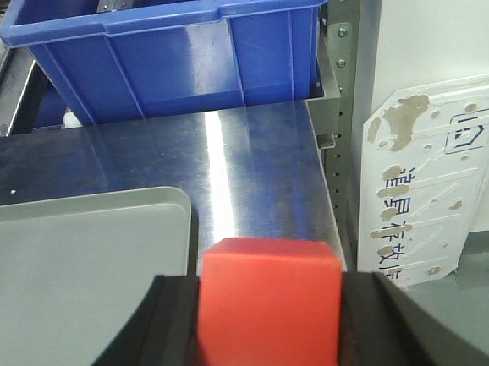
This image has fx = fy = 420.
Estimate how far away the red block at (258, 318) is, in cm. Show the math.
True size ≈ 3.2 cm
Opposite edges: (199, 315), (338, 322)
Size in pixels = √((338 − 199)² + (322 − 315)²) = 139 px
Distance from the camera = focal length × true size / size in pixels = 420 × 3.2 / 139 = 9.7 cm
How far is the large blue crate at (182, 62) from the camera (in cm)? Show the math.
True size ≈ 31.5 cm
Opposite edges: (38, 62), (315, 62)
Size in pixels = 315 − 38 = 277 px
Distance from the camera = focal length × true size / size in pixels = 420 × 31.5 / 277 = 47.8 cm
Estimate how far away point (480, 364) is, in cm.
7.2
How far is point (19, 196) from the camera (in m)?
0.46
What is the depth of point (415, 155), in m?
0.87
